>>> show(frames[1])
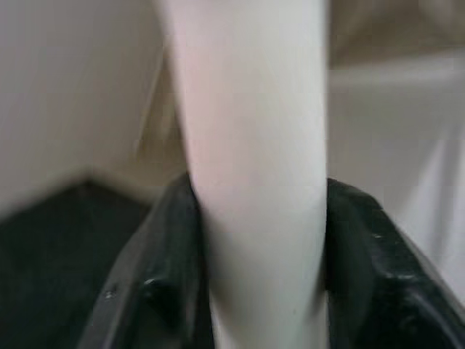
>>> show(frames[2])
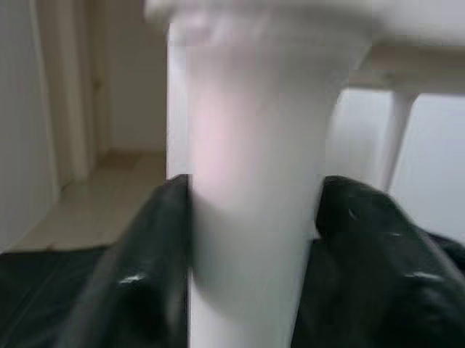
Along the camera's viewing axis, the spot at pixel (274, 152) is 0.068 meters out.
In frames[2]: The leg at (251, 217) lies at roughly 0.074 meters from the camera.
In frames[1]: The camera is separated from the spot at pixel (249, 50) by 0.061 meters.
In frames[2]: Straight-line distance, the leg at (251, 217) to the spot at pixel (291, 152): 0.019 meters.
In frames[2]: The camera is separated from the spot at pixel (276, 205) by 0.073 meters.
